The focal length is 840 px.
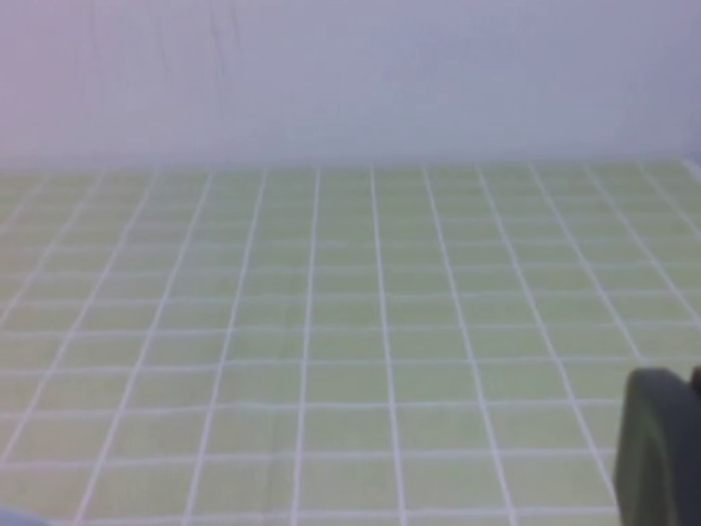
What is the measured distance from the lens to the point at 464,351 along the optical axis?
20.33 inches

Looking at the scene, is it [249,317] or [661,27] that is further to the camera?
[661,27]

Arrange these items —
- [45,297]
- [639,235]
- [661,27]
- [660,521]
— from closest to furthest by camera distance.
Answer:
[660,521] < [45,297] < [639,235] < [661,27]

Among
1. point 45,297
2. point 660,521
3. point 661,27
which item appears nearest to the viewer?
point 660,521

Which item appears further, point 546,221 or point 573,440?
point 546,221

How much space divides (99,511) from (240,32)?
1.580ft

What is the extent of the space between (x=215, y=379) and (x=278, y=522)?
12.7 centimetres

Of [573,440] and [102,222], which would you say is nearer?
[573,440]

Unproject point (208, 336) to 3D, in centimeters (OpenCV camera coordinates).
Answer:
(-9.0, 4.7, 53.5)

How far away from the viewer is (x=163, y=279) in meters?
0.608

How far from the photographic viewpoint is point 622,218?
71.1 cm

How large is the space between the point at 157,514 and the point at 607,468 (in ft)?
0.716

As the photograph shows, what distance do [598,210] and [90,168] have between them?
0.469 metres

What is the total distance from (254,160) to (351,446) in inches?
17.26

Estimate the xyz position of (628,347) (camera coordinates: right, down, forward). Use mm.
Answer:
(172, 53, 521)

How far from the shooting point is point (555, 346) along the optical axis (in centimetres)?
52.3

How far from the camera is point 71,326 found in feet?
1.792

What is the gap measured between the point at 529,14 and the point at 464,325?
0.354 m

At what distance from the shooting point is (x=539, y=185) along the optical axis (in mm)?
784

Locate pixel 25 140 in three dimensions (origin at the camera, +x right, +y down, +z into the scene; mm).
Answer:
(-300, -113, 794)

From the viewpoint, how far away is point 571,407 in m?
0.463

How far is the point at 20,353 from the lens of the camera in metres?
0.518

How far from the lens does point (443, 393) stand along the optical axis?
0.476 metres
